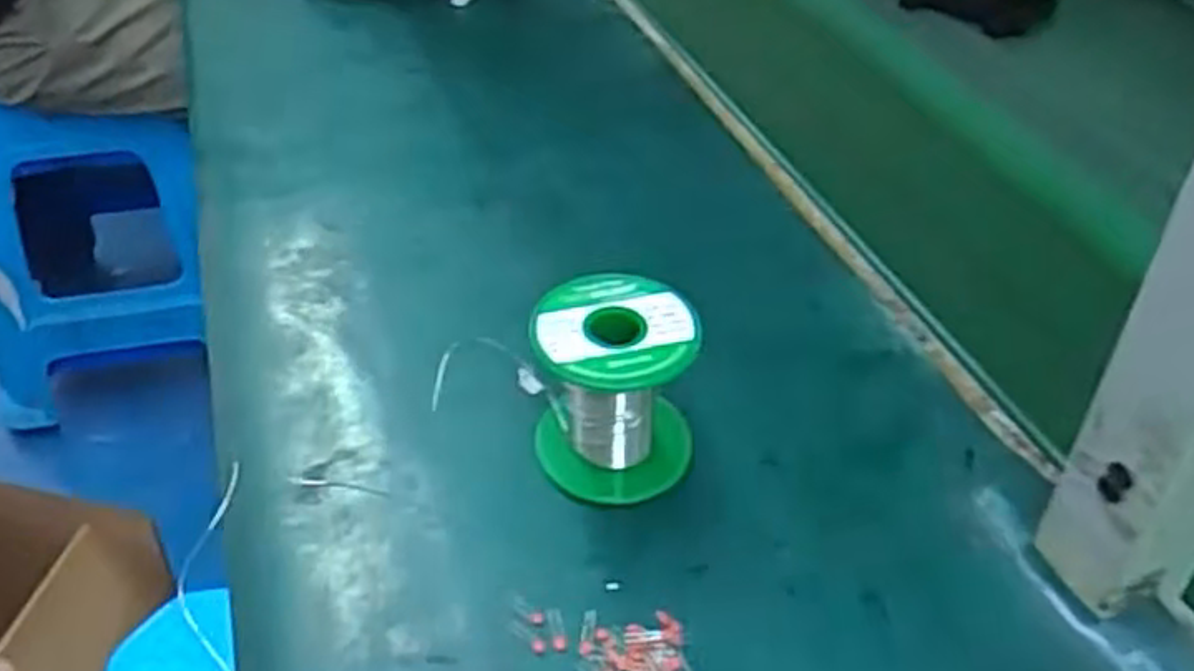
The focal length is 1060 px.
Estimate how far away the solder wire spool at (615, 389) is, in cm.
45.9
